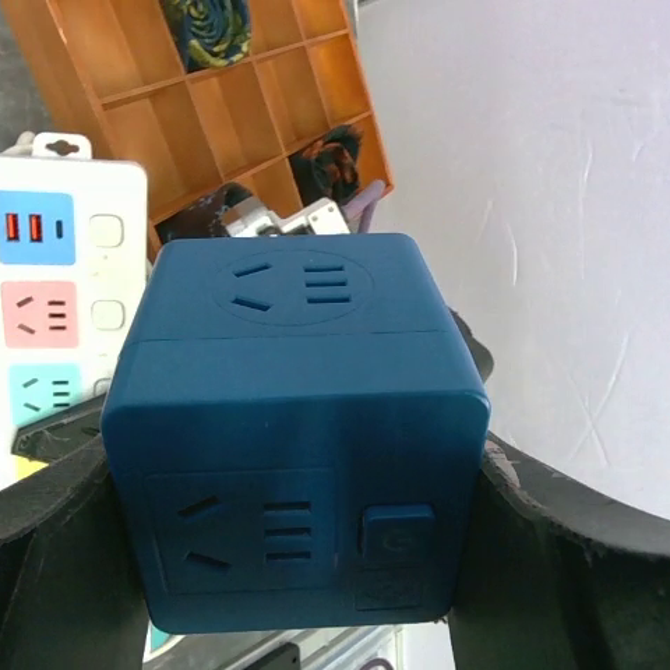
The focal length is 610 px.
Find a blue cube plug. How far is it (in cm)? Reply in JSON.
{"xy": [295, 419], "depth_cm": 9.0}
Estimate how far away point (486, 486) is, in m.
0.097
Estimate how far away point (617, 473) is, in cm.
60.5
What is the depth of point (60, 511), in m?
0.082
